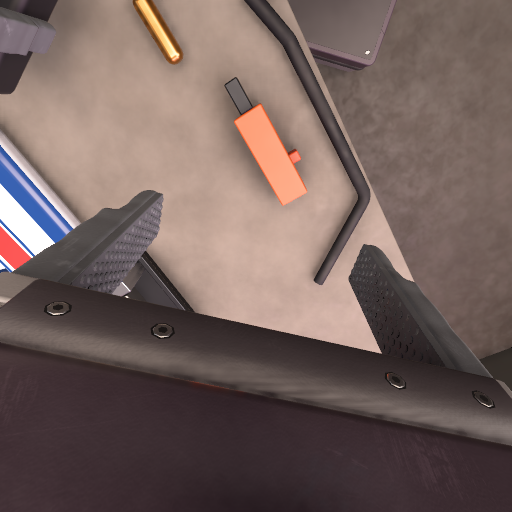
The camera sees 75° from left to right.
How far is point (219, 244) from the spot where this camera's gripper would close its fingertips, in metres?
0.29

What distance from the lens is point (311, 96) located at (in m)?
0.37

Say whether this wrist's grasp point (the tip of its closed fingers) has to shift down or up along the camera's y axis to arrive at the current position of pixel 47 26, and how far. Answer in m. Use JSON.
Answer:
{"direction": "up", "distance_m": 0.181}

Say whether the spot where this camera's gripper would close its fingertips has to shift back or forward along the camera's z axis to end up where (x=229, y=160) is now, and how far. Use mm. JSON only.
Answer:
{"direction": "forward", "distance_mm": 234}

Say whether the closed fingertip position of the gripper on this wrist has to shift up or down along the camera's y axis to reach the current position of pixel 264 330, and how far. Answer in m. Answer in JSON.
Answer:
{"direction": "down", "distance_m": 0.027}

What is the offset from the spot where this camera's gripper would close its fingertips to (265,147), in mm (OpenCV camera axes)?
(8, -110, 183)

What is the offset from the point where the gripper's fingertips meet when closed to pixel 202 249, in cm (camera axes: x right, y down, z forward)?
(-7.8, 0.0, 28.8)

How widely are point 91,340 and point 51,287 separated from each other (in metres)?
0.02

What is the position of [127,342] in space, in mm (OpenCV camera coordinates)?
(-24, 16, 62)

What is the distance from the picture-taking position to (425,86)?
1.01 m

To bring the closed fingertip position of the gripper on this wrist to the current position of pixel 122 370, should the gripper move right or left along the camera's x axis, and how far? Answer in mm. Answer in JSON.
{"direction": "left", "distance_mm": 25}

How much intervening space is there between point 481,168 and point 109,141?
3.872ft

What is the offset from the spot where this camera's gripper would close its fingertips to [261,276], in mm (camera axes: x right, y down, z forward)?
(5, 40, 305)

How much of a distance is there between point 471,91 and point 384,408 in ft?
4.14

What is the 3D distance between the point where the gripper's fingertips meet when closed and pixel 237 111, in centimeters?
26.5

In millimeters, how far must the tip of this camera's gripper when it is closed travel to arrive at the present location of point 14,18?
237

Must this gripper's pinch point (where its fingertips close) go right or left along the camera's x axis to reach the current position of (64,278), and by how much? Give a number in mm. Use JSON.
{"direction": "left", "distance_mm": 56}

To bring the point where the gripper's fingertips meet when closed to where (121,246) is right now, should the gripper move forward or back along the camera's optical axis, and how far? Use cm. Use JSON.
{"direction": "back", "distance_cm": 6.0}

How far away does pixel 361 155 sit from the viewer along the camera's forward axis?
1107 mm

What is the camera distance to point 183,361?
2.43 inches
